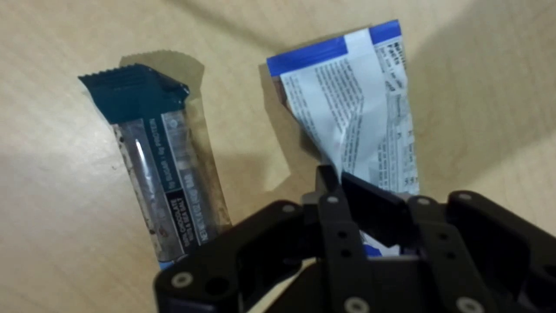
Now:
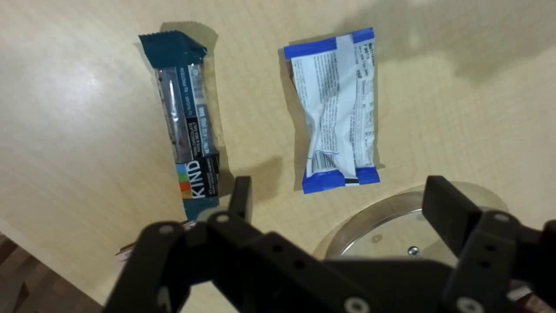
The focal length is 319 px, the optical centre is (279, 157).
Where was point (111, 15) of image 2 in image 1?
[46, 56]
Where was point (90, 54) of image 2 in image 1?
[22, 114]
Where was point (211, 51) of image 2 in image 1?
[197, 90]
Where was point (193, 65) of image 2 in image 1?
[169, 113]
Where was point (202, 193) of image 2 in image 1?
hidden
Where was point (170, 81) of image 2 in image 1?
[136, 141]
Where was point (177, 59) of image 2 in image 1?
[143, 107]
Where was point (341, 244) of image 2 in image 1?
out of view
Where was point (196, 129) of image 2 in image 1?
[184, 208]
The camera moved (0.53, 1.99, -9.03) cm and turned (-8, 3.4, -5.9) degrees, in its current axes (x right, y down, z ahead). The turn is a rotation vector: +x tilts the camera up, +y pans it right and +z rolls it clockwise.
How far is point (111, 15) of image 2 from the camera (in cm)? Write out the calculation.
Match in image 1: (46, 56)
Lens distortion: small
Without the rotation = (46, 56) rotated by (8, -3.4, 5.9) degrees = (15, -30)
Shift in x = 15 - 111 = -96 px
Pixels from centre = 15 - 279 = -264 px
Depth = (focal length * move right - pixels from centre * move ahead) / shift = (319 * 0.53 - (-264) * (-9.03)) / (-96) = (169.07 - 2383.92) / (-96) = -2214.85 / (-96) = 23.1 cm
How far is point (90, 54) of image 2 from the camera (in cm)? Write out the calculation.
Match in image 1: (22, 114)
Lens distortion: small
Without the rotation = (22, 114) rotated by (8, -3.4, 5.9) degrees = (-12, 34)
Shift in x = -12 - 90 = -102 px
Pixels from centre = -12 - 279 = -291 px
Depth = (focal length * move right - pixels from centre * move ahead) / shift = (319 * 0.53 - (-291) * (-9.03)) / (-102) = (169.07 - 2627.73) / (-102) = -2458.66 / (-102) = 24.1 cm
